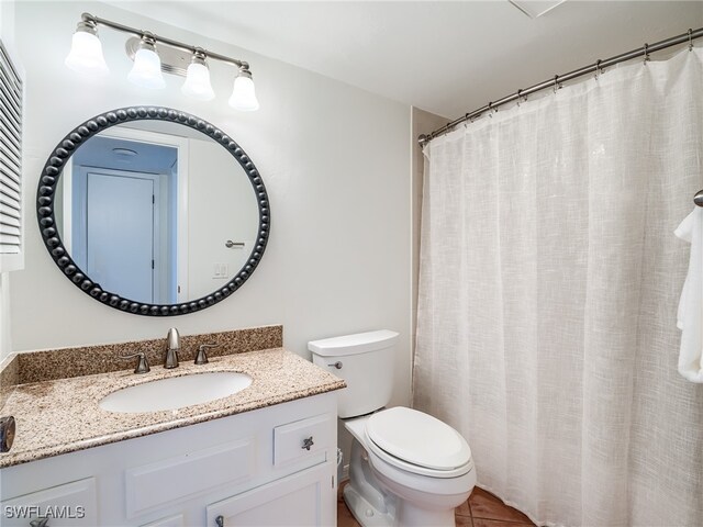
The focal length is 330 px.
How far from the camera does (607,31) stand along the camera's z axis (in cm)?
141

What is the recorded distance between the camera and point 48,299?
1.17 metres

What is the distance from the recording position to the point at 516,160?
157 cm

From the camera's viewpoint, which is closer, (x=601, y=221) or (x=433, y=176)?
(x=601, y=221)

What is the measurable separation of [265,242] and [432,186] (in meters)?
1.08

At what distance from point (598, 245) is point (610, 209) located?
0.46ft

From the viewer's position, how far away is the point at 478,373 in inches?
69.1

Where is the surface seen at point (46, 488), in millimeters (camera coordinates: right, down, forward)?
(-712, 524, 765)

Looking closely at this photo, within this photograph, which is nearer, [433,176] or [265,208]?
[265,208]

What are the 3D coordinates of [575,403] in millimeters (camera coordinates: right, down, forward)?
(954, 598, 1399)

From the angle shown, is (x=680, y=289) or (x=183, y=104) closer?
(x=680, y=289)

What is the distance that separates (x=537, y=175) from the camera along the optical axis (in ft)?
4.85

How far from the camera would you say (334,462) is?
1204 mm

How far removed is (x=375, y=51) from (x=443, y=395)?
6.17 feet

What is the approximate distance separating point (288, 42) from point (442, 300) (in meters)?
1.54

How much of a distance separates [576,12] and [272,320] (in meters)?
1.83

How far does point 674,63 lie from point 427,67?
955 millimetres

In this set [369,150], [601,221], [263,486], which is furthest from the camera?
[369,150]

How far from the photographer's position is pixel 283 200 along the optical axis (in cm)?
163

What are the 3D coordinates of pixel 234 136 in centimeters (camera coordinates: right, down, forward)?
(-53, -58, 150)

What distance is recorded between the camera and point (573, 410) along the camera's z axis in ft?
4.60

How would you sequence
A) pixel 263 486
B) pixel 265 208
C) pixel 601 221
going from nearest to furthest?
pixel 263 486 < pixel 601 221 < pixel 265 208

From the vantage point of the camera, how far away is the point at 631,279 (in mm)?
1211
